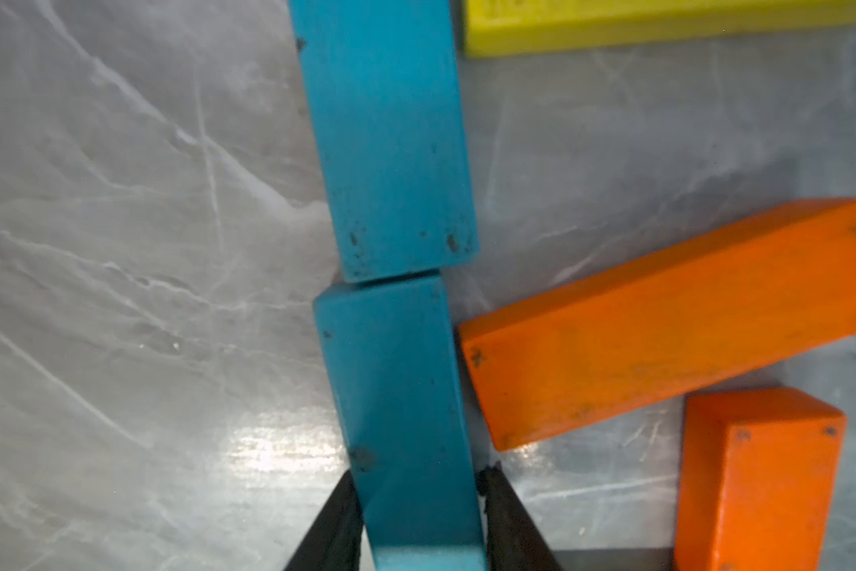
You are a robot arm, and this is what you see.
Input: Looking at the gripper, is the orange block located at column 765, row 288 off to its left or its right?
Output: right
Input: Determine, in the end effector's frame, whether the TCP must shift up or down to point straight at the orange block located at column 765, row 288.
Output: up
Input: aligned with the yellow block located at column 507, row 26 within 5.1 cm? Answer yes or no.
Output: no
